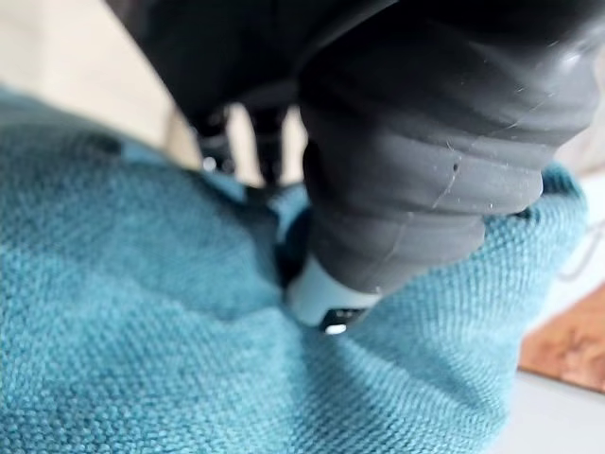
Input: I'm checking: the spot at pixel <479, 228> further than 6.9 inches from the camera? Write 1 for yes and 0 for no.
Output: 0
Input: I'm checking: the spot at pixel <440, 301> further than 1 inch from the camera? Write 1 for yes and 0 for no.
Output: 1
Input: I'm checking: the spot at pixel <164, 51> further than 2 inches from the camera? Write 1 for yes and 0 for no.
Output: 1
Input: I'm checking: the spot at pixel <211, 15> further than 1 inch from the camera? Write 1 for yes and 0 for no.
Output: 1
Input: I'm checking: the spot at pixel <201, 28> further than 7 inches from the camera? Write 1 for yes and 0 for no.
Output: 0
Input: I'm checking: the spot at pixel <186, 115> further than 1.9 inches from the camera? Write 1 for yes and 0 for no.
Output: 1
